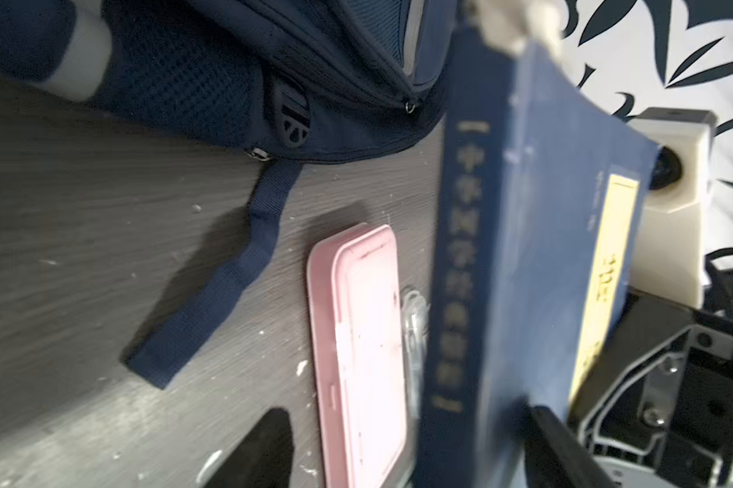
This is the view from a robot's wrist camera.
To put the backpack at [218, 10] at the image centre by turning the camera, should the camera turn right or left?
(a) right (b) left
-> b
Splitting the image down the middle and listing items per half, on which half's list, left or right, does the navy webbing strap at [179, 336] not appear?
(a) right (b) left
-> a
